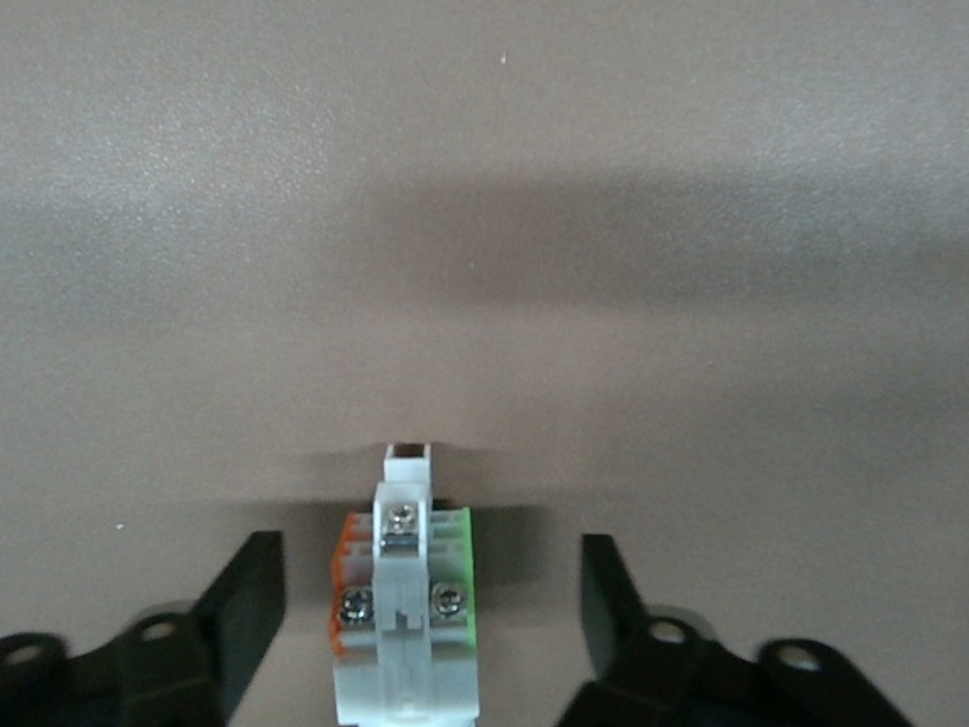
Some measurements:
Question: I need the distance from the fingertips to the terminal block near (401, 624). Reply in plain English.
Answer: 3.3 cm.

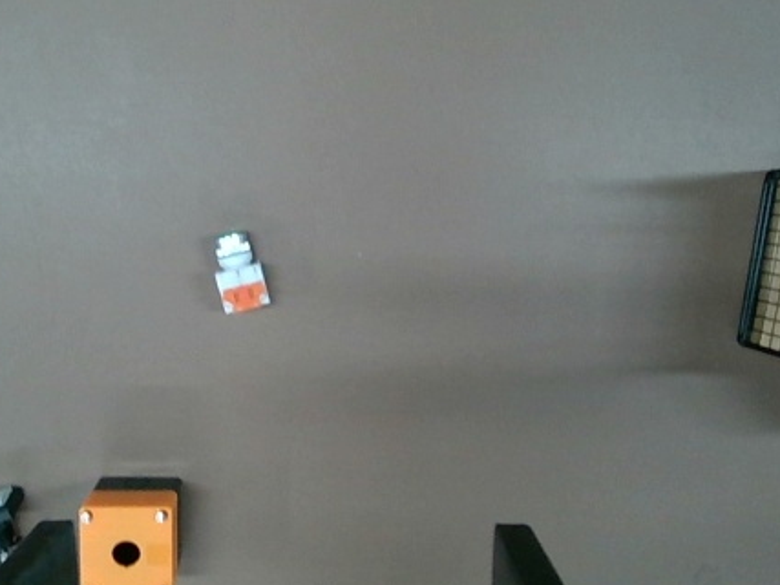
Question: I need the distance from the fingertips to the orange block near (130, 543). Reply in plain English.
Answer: 44.6 cm.

